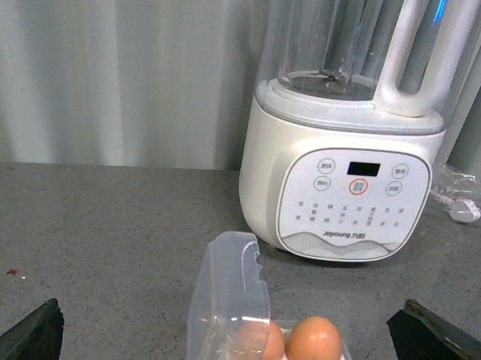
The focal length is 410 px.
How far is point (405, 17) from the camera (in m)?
0.387
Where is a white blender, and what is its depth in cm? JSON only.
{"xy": [354, 101], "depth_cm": 42.7}
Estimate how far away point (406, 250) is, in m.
0.531
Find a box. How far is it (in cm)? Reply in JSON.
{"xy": [230, 294], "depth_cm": 22.9}
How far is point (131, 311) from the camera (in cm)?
40.5
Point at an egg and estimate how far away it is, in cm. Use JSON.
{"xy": [314, 347], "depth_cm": 31.1}
